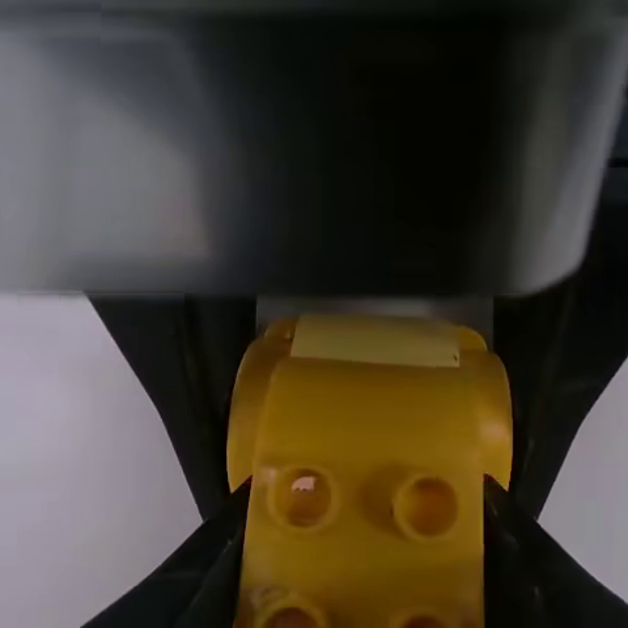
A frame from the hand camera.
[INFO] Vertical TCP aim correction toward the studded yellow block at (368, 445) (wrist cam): up
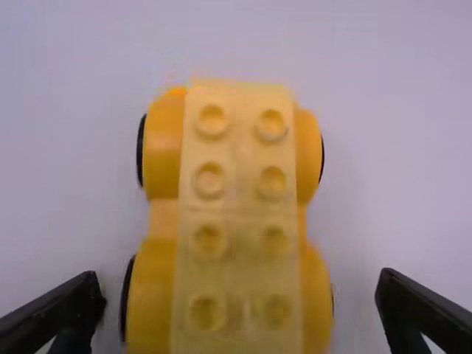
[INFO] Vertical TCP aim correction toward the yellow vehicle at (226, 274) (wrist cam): up
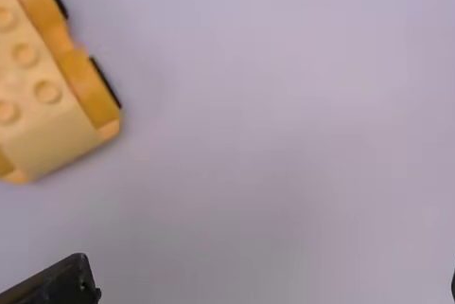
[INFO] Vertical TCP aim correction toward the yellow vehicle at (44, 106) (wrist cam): up
